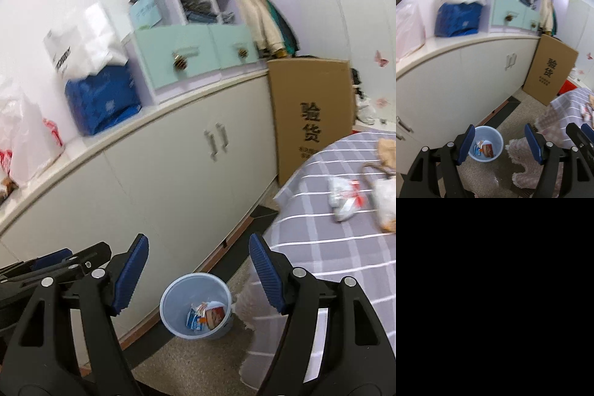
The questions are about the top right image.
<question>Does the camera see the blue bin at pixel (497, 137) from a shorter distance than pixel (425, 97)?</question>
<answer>no</answer>
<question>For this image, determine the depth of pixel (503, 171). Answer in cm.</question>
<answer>It's about 62 cm away.</answer>
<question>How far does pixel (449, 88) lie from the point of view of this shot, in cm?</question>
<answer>It's 38 cm away.</answer>
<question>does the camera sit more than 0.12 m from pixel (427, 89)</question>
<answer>yes</answer>
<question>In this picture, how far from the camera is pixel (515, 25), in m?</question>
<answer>Around 0.56 m.</answer>
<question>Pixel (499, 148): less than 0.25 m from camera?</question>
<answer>no</answer>
